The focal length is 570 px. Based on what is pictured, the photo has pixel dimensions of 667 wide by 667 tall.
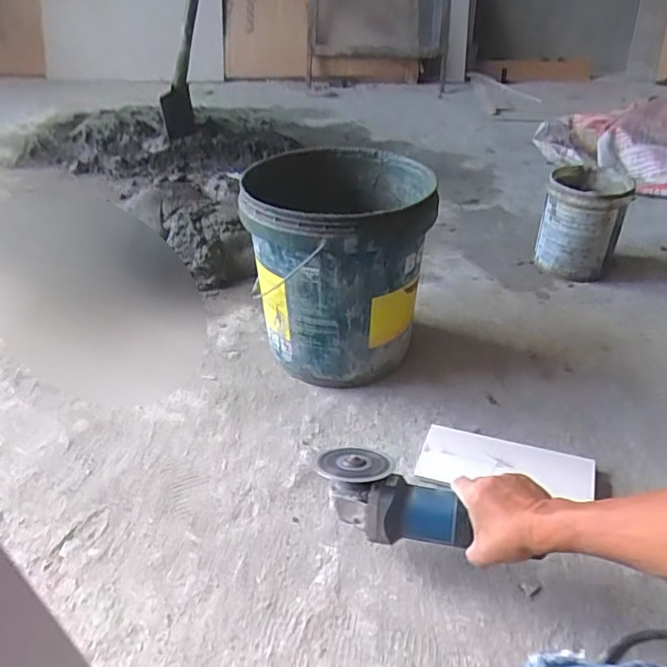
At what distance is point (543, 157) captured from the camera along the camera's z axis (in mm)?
1780

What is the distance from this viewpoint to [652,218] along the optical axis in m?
1.456

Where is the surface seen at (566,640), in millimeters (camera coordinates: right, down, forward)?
(262, 345, 645)

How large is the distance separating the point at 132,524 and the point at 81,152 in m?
1.342

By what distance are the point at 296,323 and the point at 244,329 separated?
22.4cm

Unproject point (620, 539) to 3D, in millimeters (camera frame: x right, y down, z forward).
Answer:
(248, 177, 495)

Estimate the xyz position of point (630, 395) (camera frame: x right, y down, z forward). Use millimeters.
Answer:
(490, 102, 949)

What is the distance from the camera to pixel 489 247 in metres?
1.339

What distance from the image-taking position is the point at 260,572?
0.713 m

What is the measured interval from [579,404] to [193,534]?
627mm

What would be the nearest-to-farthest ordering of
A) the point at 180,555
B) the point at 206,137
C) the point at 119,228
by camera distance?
1. the point at 180,555
2. the point at 119,228
3. the point at 206,137

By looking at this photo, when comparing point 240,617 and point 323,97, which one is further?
point 323,97

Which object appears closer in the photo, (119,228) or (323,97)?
(119,228)

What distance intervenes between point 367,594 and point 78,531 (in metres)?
0.385

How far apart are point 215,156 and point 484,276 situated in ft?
2.944

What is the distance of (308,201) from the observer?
1.036 meters

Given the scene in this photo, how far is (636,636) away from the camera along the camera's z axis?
643 millimetres

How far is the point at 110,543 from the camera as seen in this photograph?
2.444ft

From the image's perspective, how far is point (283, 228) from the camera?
2.585 feet

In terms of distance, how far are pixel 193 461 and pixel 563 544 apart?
0.522 metres

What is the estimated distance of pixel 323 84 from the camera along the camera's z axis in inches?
93.86

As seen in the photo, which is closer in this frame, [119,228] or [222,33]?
[119,228]

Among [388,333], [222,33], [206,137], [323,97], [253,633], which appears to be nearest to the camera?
[253,633]
